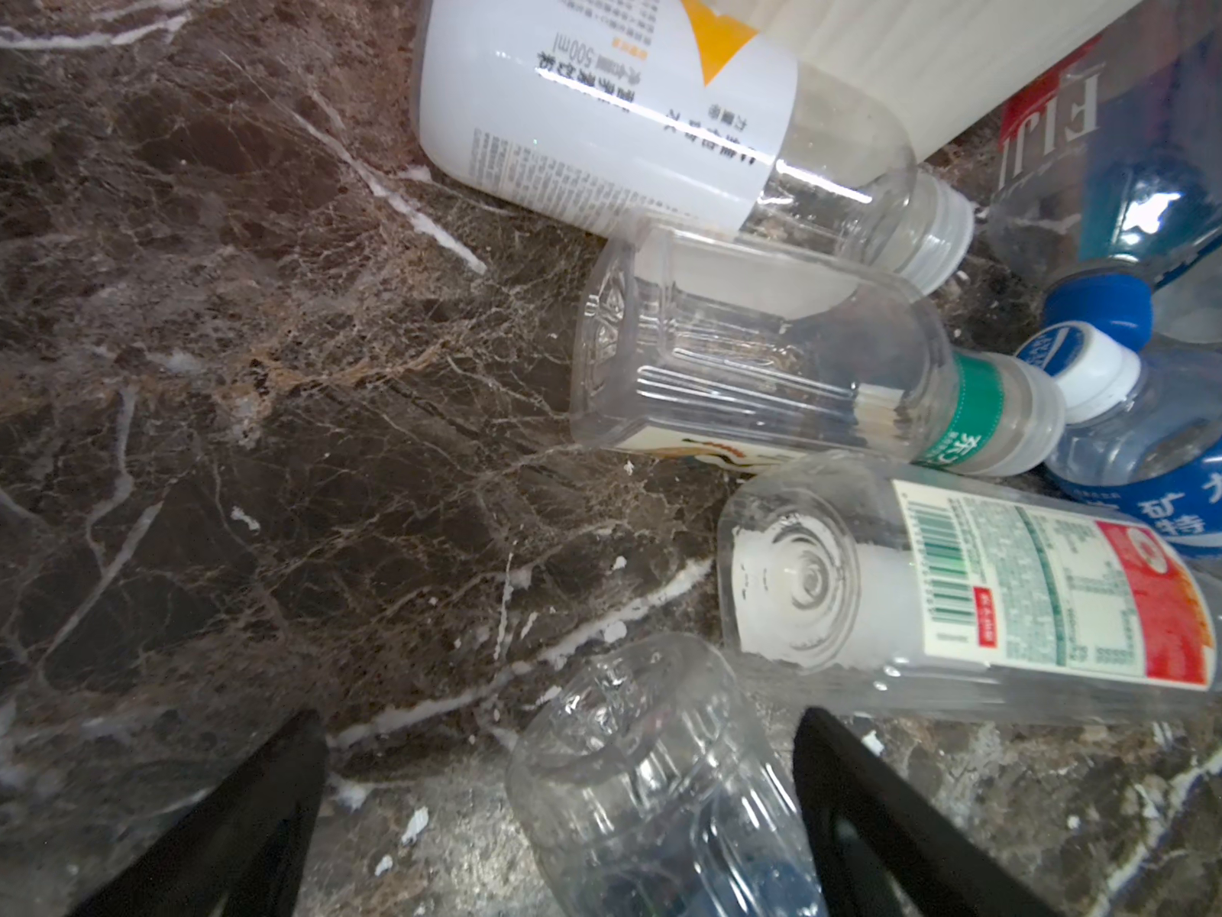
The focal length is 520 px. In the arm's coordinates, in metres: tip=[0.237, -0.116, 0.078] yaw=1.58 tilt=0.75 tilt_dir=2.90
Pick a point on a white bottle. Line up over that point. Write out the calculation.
White bottle: pixel (593, 109)
Going straight down, the gripper lands at: (500, 677)
Gap right in the picture ≈ 0.014 m
Gap up in the picture ≈ 0.143 m
Picture right, in the arm's axes = (cos(yaw), sin(yaw)) = (cos(1.58), sin(1.58)) = (-0.009, 1.000)
Picture up, in the arm's axes = (-sin(yaw), cos(yaw)) = (-1.000, -0.009)
Move = gap right * picture right + gap up * picture up = 0.014 * (-0.009, 1.000) + 0.143 * (-1.000, -0.009) = (-0.143, 0.013) m
New position = tip + move = (0.237, -0.116) + (-0.143, 0.013) = (0.094, -0.103) m
Length of the move = sqrt((-0.143)^2 + 0.013^2) = 0.144 m
Lined up to begin with (within 0.02 m)? 0.144 >= 0.02, so no
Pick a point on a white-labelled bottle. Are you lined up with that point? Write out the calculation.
White-labelled bottle: pixel (919, 590)
Going straight down, the gripper lands at: (500, 677)
Gap right in the picture ≈ 0.083 m
Gap up in the picture ≈ 0.024 m
Picture right, in the arm's axes = (cos(yaw), sin(yaw)) = (cos(1.58), sin(1.58)) = (-0.009, 1.000)
Picture up, in the arm's axes = (-sin(yaw), cos(yaw)) = (-1.000, -0.009)
Move = gap right * picture right + gap up * picture up = 0.083 * (-0.009, 1.000) + 0.024 * (-1.000, -0.009) = (-0.025, 0.083) m
New position = tip + move = (0.237, -0.116) + (-0.025, 0.083) = (0.212, -0.033) m
Length of the move = sqrt((-0.025)^2 + 0.083^2) = 0.087 m
Lined up (within 0.02 m)? 0.087 >= 0.02, so no
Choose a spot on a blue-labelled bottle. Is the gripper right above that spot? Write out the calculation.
Blue-labelled bottle: pixel (1117, 157)
Going straight down, the gripper lands at: (500, 677)
Gap right in the picture ≈ 0.225 m
Gap up in the picture ≈ 0.171 m
Picture right, in the arm's axes = (cos(yaw), sin(yaw)) = (cos(1.58), sin(1.58)) = (-0.009, 1.000)
Picture up, in the arm's axes = (-sin(yaw), cos(yaw)) = (-1.000, -0.009)
Move = gap right * picture right + gap up * picture up = 0.225 * (-0.009, 1.000) + 0.171 * (-1.000, -0.009) = (-0.173, 0.223) m
New position = tip + move = (0.237, -0.116) + (-0.173, 0.223) = (0.064, 0.107) m
Length of the move = sqrt((-0.173)^2 + 0.223^2) = 0.282 m
Lined up (within 0.02 m)? 0.282 >= 0.02, so no
